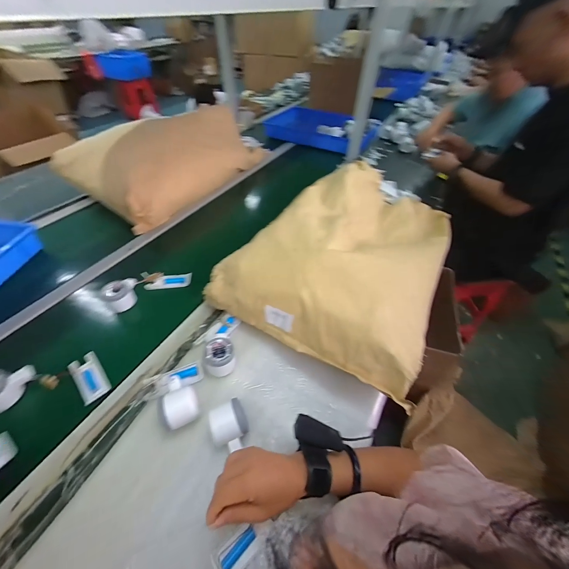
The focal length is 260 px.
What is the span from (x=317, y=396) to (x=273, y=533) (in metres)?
0.206

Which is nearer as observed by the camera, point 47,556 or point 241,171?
point 47,556

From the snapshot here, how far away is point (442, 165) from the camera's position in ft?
3.352

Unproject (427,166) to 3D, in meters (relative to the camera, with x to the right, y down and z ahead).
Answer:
(0.608, -0.502, 1.105)

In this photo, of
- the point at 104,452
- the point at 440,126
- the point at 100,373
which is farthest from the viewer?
the point at 440,126

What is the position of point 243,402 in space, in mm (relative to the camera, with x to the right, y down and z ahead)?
(-78, 224, 494)

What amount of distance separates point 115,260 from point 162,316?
0.654 ft

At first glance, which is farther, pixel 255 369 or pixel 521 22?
pixel 521 22

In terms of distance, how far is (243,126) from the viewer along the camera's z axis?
1518 millimetres

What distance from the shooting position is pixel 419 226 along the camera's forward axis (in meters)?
0.783

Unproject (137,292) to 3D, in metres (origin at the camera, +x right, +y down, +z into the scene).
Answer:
(-0.403, 0.021, 0.714)

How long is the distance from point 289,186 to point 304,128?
385mm

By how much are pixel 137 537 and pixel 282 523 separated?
203 mm

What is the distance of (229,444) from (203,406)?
8.5 cm

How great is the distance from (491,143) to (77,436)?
1.605 m

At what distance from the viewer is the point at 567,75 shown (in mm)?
733

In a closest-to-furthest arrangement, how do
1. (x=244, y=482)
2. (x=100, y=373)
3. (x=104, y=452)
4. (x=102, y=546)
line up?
1. (x=244, y=482)
2. (x=102, y=546)
3. (x=104, y=452)
4. (x=100, y=373)

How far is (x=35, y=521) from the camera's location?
14.57 inches

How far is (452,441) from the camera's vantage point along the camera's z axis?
126.9 centimetres

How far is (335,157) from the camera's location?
1.175 meters

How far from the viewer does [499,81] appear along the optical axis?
1.108 m

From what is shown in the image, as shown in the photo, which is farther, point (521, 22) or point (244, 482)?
point (521, 22)

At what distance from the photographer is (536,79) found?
2.658 feet
